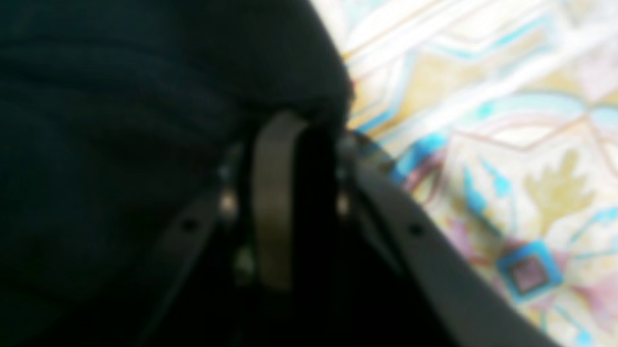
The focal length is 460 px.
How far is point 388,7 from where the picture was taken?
112 millimetres

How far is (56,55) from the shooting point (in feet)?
0.370

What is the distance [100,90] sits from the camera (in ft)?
0.372

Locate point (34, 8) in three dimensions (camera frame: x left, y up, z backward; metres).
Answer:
(0.068, 0.040, -0.112)

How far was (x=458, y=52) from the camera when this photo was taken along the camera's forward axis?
0.113m

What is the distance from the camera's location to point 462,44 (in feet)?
0.369

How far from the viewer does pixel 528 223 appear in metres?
0.117

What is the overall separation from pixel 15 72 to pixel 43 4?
1.8 centimetres

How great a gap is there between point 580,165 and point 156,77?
0.346 ft

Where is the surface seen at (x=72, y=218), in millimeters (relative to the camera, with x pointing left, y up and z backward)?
(62, -12, -119)

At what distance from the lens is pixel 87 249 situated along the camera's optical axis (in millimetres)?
119

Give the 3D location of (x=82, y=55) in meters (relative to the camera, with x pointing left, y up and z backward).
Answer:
(0.056, 0.029, -0.113)

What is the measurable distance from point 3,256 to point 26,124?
37mm

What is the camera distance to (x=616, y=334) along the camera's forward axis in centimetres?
11.8

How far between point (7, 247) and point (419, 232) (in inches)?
4.28

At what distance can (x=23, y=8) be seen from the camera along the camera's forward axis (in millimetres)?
112

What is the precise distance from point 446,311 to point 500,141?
0.065m

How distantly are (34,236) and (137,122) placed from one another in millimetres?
43
